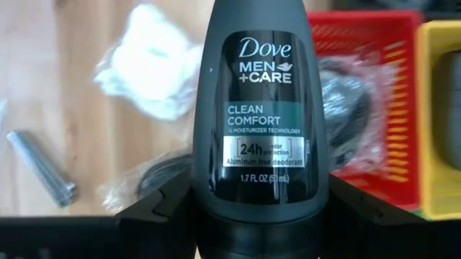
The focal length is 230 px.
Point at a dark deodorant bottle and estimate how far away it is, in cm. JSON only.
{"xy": [260, 169], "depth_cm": 7.0}
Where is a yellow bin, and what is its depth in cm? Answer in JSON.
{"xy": [439, 35], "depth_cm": 18.5}
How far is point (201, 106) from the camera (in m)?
0.080
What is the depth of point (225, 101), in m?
0.074
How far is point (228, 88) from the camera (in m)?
0.074
